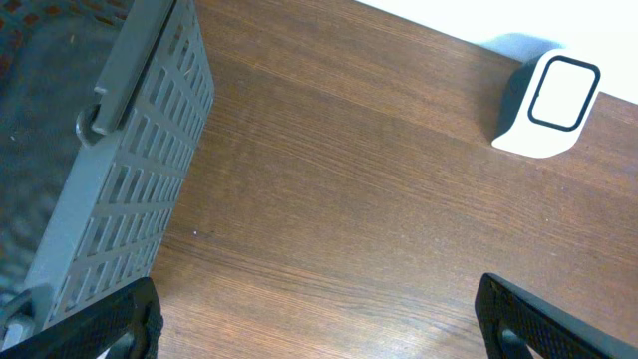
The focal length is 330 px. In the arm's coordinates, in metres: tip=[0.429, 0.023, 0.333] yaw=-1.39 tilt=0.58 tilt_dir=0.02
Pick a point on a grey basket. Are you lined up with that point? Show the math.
Grey basket: at (141, 123)
Spot straight below the gripper: (293, 234)
Offset right in the picture ≈ -0.107 m
Offset up in the picture ≈ 0.084 m
Picture right, in the arm's axes = (cos(yaw), sin(yaw)) = (cos(-1.39), sin(-1.39)) = (0.180, -0.984)
Picture up, in the arm's axes = (-sin(yaw), cos(yaw)) = (0.984, 0.180)
Move = offset right · picture right + offset up · picture up = -0.107 · (0.180, -0.984) + 0.084 · (0.984, 0.180) = (0.063, 0.120) m
Goal = tip + move = (0.429, 0.023) + (0.063, 0.120) = (0.492, 0.143) m
Distance to move = √(0.063² + 0.120²) = 0.136 m
Lined up (within 0.02 m)? 0.136 ≥ 0.02, so no
